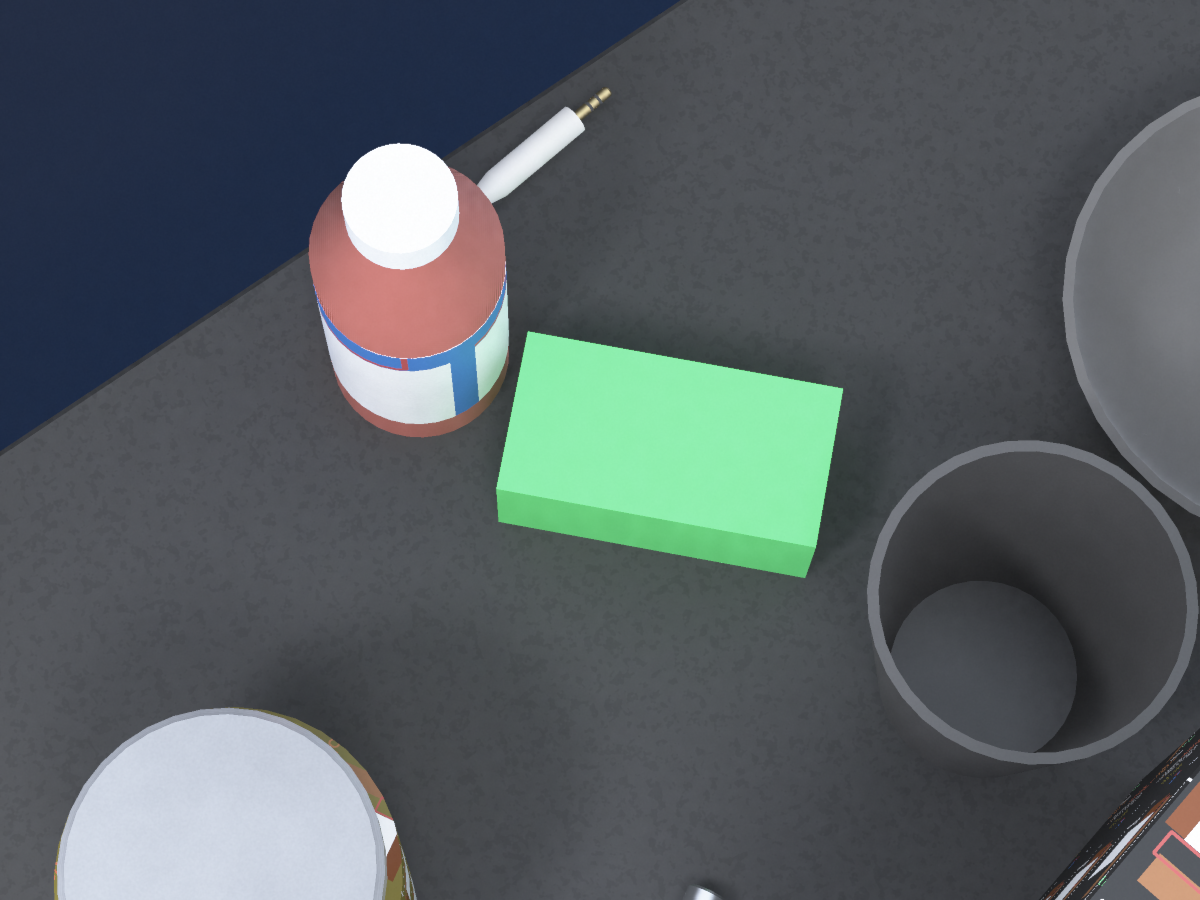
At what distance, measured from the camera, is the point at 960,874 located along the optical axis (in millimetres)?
903

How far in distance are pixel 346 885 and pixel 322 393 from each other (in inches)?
8.10

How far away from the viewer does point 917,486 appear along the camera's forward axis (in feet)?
2.72

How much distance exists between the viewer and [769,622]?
0.92m

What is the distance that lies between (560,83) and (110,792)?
0.959 feet

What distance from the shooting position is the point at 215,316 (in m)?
0.94

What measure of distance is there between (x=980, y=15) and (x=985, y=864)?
10.36 inches

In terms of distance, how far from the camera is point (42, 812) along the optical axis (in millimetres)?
904

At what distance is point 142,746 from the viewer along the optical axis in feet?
2.57

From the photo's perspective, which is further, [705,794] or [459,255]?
[705,794]

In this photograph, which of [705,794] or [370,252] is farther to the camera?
[705,794]

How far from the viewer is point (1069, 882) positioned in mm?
808

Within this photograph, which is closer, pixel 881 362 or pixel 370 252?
pixel 370 252

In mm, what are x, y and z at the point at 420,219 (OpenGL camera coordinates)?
(-46, 59, -810)

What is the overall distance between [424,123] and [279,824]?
2.249ft

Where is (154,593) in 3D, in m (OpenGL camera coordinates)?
(-0.131, -0.042, -0.921)

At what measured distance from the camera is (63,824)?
903 millimetres
